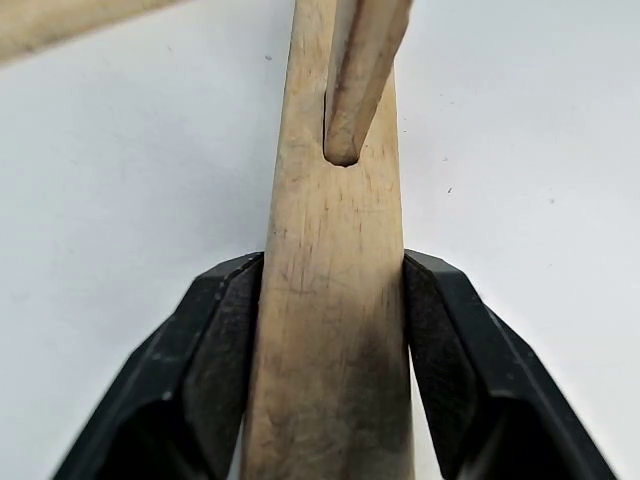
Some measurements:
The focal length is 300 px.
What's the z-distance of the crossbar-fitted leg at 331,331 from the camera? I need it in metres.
0.076
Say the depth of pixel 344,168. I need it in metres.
0.092
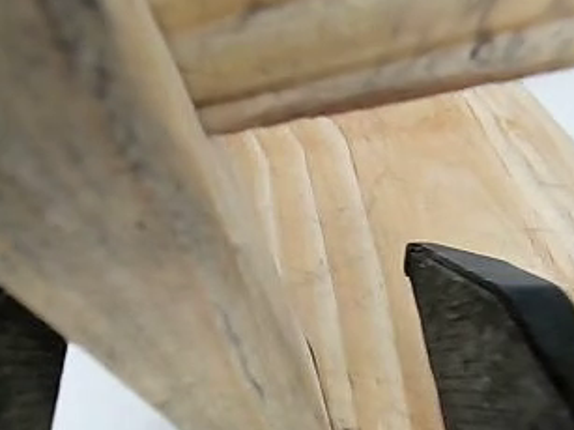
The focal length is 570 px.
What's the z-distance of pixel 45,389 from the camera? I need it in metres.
0.072
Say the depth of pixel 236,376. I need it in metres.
0.072
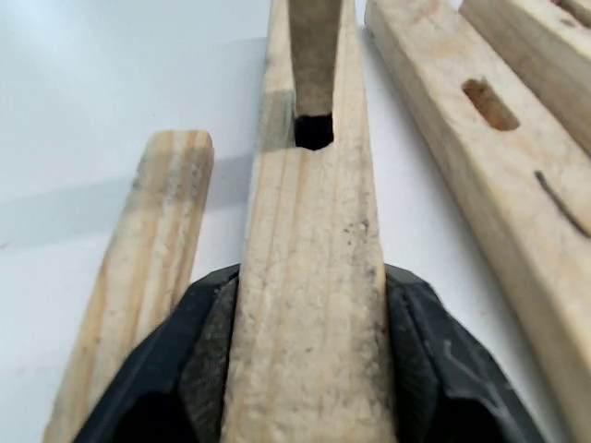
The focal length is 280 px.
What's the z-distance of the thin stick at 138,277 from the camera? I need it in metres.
0.093
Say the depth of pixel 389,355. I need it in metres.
0.068
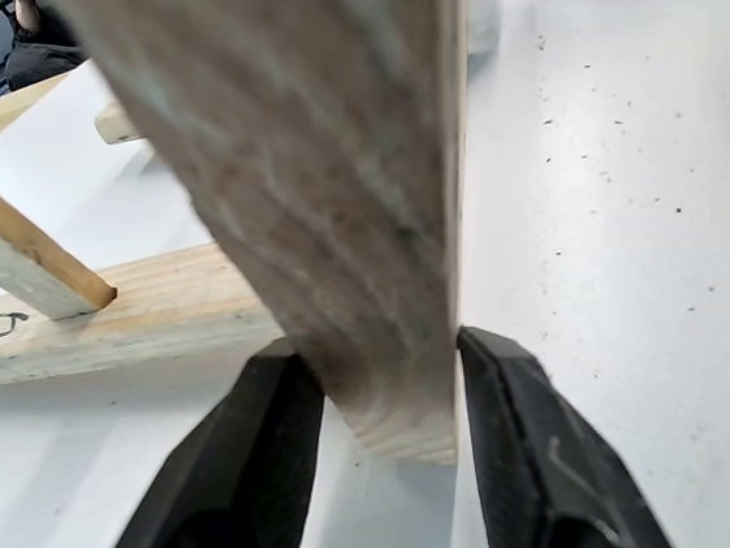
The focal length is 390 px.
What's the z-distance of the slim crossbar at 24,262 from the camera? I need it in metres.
0.120
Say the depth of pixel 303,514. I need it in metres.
0.074
